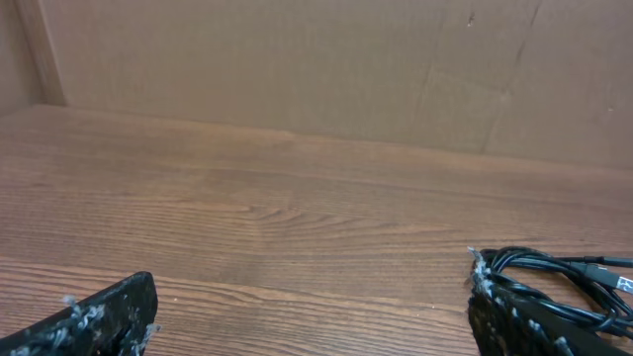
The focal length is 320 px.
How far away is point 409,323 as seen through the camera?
0.279 meters

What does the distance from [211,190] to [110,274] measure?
158 millimetres

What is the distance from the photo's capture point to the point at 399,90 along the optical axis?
575 millimetres

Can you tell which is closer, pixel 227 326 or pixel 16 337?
pixel 16 337

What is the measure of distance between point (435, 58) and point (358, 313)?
1.475ft

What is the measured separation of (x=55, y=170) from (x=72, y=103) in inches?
10.21

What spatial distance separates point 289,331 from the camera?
0.262m

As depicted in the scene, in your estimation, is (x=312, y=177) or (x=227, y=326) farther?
(x=312, y=177)

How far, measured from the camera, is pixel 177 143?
530 millimetres

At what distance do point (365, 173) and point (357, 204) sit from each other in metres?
0.089

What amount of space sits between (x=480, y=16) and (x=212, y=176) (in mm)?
488

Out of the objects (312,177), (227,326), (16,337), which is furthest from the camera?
(312,177)

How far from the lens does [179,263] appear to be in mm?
312

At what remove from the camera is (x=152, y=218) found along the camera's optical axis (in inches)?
14.40

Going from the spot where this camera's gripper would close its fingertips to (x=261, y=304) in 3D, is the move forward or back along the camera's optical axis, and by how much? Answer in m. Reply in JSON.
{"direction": "forward", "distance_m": 0.187}

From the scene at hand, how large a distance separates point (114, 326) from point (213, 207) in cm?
32.8

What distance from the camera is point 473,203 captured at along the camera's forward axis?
45.8 cm

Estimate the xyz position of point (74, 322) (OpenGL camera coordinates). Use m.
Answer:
(-0.049, -0.029, -0.065)

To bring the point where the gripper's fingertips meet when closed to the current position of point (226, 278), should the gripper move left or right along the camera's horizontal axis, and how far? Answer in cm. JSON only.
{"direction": "left", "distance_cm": 8.5}

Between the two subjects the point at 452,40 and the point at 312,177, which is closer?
the point at 312,177

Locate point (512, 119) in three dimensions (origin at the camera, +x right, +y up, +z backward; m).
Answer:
(0.362, 0.110, -0.592)

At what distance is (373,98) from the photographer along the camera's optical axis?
0.584m

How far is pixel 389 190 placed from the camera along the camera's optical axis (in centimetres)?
46.6

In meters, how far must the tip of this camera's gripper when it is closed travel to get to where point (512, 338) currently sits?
0.052

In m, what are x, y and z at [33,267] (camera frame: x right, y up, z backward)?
(-0.260, -0.082, -0.292)

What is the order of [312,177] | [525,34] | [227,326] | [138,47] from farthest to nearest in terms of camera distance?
1. [138,47]
2. [525,34]
3. [312,177]
4. [227,326]

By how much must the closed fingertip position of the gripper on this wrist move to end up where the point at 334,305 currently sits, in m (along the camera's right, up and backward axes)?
(0.016, -0.080, -0.194)
